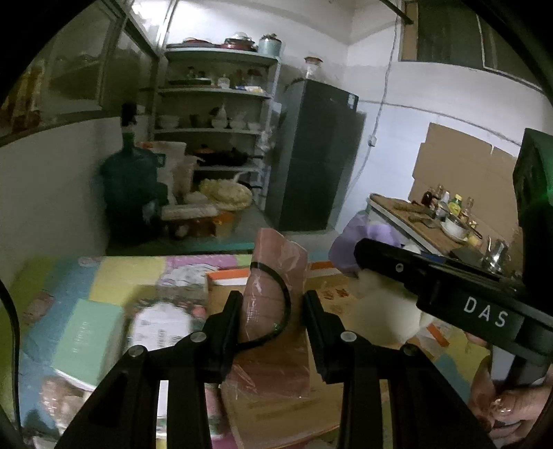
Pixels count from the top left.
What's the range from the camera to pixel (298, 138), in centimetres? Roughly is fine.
Around 165 cm.
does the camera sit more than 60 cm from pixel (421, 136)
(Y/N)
Y
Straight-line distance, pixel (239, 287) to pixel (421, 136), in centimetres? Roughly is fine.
Roughly 175 cm.
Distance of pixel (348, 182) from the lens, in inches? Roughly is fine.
84 in, roughly.
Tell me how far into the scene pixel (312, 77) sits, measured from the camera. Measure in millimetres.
Around 1629 mm.
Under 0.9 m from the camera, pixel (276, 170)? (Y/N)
N
